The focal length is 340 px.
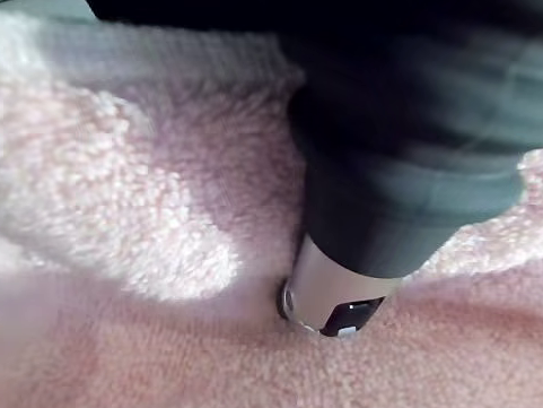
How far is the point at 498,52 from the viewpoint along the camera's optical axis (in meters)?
0.057

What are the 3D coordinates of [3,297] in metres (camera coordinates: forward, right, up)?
(0.175, -0.127, -0.044)

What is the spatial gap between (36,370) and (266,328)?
7.8cm

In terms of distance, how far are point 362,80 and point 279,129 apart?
0.040m

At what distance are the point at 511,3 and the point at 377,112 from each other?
0.027 metres

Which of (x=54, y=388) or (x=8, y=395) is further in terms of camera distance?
(x=8, y=395)

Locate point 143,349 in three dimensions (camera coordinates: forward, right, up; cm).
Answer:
(12.1, -4.3, -4.9)

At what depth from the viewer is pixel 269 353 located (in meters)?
0.107

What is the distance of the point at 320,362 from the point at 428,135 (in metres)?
0.070

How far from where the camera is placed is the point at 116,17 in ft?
0.390

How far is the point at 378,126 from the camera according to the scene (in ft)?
0.226

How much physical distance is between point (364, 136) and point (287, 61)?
1.37 inches

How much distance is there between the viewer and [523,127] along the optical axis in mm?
80

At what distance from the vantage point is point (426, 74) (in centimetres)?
6.3

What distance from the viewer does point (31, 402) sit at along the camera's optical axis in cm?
12.3

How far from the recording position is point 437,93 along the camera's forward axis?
7.0 centimetres

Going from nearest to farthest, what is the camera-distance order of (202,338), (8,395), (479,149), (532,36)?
(532,36), (479,149), (202,338), (8,395)

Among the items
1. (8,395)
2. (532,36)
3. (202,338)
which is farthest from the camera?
(8,395)

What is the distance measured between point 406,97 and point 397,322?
6.6cm

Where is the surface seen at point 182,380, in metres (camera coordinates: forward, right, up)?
(0.114, -0.028, -0.056)

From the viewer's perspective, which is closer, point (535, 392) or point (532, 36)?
point (532, 36)

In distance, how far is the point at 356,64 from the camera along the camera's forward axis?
0.210 feet

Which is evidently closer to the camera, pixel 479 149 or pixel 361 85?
pixel 361 85
